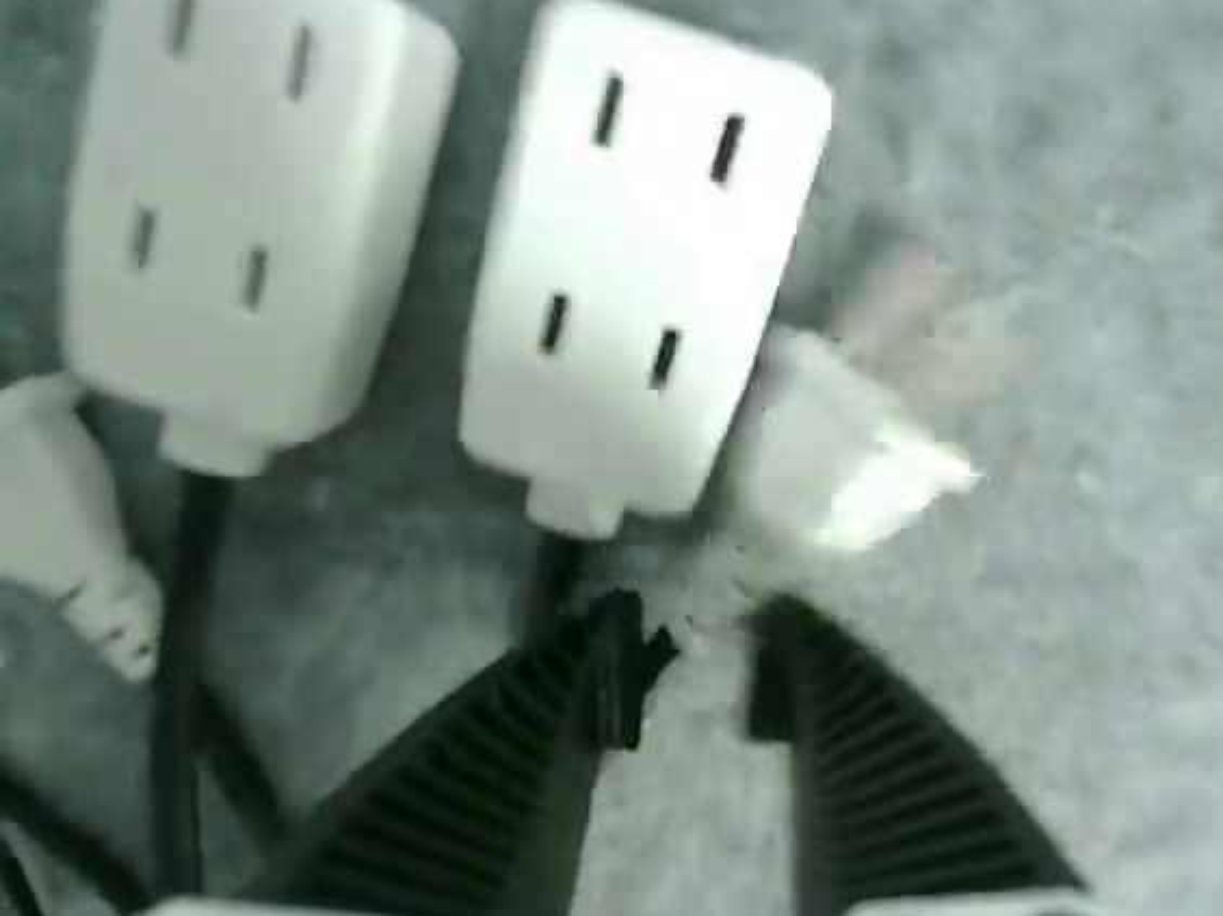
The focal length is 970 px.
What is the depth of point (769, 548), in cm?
11.9
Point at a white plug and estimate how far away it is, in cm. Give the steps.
Position in the image: (665, 144)
Edge pixels: (538, 522), (699, 30)
Apparent span = √((699 − 538)² + (522 − 30)²) = 518 px
Real span ≈ 5.8 cm
Depth = focal length × real span ÷ apparent span = 970 × 5.8 ÷ 518 = 10.9 cm
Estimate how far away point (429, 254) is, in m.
0.123
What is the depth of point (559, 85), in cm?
10.0
